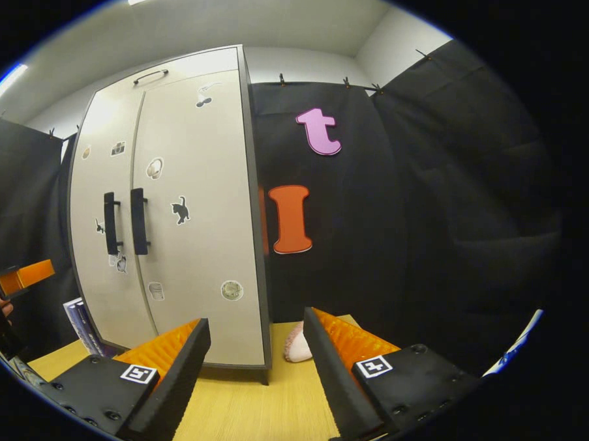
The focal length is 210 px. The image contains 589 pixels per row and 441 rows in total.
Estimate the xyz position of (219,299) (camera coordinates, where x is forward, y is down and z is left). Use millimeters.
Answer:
(364, 180, 142)

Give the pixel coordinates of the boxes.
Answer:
(82, 324)

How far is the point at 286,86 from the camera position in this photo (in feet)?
3.010

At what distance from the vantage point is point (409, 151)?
871mm

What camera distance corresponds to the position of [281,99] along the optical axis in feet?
2.946

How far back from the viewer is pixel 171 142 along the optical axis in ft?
1.179

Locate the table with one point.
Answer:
(248, 404)

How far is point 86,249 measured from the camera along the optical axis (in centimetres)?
32.8

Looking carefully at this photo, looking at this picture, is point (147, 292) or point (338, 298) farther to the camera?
point (338, 298)

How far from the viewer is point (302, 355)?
54.1cm

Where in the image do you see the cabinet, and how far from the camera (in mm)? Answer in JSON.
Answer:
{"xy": [196, 203], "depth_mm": 363}

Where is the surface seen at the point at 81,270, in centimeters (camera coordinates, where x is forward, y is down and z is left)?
(32.1, 15.4, 56.3)

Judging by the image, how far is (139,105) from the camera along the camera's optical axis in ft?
1.142

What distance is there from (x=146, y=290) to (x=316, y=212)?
0.719m

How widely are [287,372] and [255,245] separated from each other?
49.4 centimetres

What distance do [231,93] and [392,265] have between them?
3.247 ft

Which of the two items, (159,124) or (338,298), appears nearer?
(159,124)

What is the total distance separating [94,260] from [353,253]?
96.0 centimetres

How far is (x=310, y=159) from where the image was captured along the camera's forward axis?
892 millimetres
